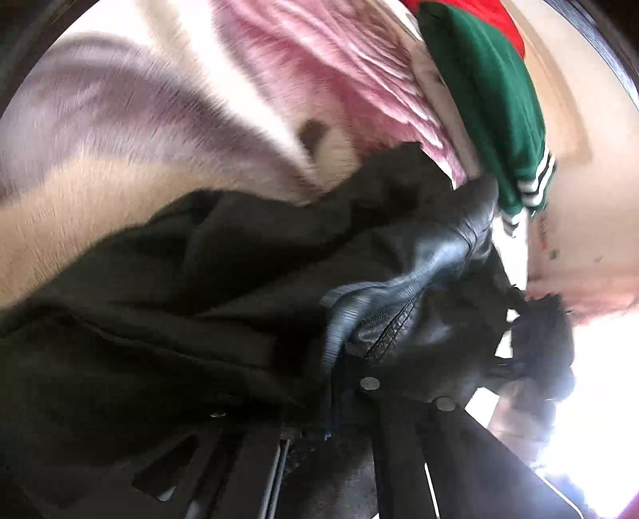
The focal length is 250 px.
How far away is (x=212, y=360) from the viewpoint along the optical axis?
2.57 inches

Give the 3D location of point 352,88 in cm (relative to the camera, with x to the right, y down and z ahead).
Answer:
(2.3, -15.2, 16.3)

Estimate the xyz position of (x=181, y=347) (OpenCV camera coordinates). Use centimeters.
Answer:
(-4.5, 2.4, 6.5)

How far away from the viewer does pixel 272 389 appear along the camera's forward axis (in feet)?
0.220

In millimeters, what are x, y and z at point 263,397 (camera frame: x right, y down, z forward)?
(-19, 39, 67)

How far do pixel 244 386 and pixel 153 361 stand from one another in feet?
0.108

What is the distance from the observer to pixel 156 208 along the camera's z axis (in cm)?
9.0

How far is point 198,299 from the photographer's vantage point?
0.262 ft

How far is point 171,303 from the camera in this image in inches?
2.90

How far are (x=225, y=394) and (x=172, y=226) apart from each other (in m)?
0.060

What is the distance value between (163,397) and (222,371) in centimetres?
2.6

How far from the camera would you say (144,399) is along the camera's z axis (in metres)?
0.058

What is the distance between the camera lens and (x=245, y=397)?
68 millimetres

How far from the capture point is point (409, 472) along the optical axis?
1.54 inches

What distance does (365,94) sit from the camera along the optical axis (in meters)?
0.171
